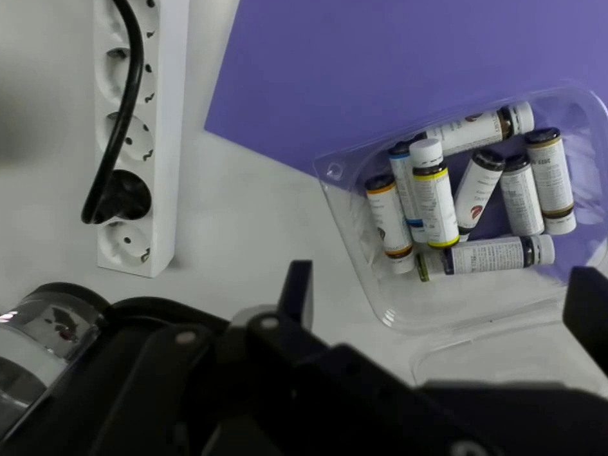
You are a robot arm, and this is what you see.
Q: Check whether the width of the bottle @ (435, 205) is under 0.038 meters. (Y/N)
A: Y
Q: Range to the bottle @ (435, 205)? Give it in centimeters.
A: roughly 32.7 centimeters
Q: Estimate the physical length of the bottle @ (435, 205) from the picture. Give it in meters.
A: roughly 0.079 meters
